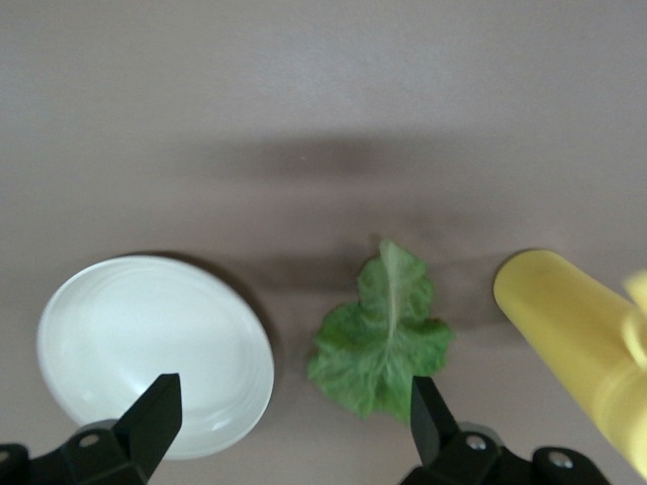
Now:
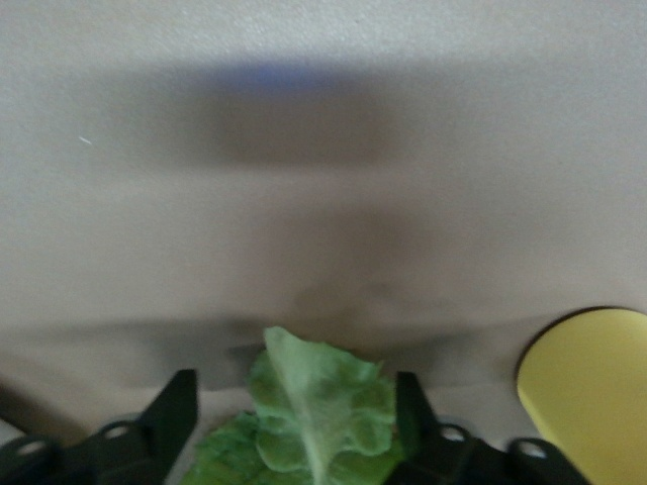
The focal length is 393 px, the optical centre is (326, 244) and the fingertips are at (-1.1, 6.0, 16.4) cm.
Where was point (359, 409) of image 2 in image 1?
[415, 291]
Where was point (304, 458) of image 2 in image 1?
[385, 318]
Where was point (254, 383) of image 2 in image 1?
[363, 278]
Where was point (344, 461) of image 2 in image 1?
[405, 322]
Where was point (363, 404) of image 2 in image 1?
[416, 289]
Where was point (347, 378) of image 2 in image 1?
[411, 270]
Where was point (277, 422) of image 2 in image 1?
[371, 301]
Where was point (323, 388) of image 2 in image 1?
[401, 272]
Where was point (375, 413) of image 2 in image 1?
[422, 296]
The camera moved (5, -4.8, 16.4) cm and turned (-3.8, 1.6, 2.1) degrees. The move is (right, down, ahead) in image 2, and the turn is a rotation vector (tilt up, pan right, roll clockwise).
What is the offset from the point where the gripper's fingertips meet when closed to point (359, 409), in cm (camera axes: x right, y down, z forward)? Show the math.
In image 1: (415, 291)
Lens distortion: small
Without the rotation = (415, 291) rotated by (3.8, -1.6, -2.1) degrees = (404, 261)
Parallax in y = 261 - 409 = -148 px
Pixels from centre = 261 - 244 = 17 px
Depth = (focal length * move down - pixels from centre * move ahead) / parallax = (393 * (-4.8) - 17 * 16.4) / (-148) = (-1886.4 - 278.8) / (-148) = -2165.2 / (-148) = 14.6 cm
Right of the camera = (x - centre x) * depth / focal length = (359 - 326) * 14.6 / 393 = 1.2 cm
Down from the camera = (y - centre y) * depth / focal length = (409 - 244) * 14.6 / 393 = 6.1 cm
From the fingertips = (right, down, depth) - fingertips = (1.2, 6.1, 14.6) - (-1.1, 6.0, 16.4) = (2.3, 0.1, -1.8) cm
If I closed now, would that point be between the fingertips? maybe
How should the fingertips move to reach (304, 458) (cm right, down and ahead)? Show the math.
In image 1: (385, 318)
Lens distortion: small
Without the rotation = (385, 318) rotated by (3.8, -1.6, -2.1) degrees = (375, 289)
Parallax in y = 289 - 458 = -169 px
Pixels from centre = 289 - 244 = 45 px
Depth = (focal length * move down - pixels from centre * move ahead) / parallax = (393 * (-4.8) - 45 * 16.4) / (-169) = (-1886.4 - 738) / (-169) = -2624.4 / (-169) = 15.5 cm
Right of the camera = (x - centre x) * depth / focal length = (304 - 326) * 15.5 / 393 = -0.9 cm
Down from the camera = (y - centre y) * depth / focal length = (458 - 244) * 15.5 / 393 = 8.4 cm
From the fingertips = (right, down, depth) - fingertips = (-0.9, 8.4, 15.5) - (-1.1, 6.0, 16.4) = (0.2, 2.4, -0.9) cm
If I closed now, would that point be between the fingertips? no
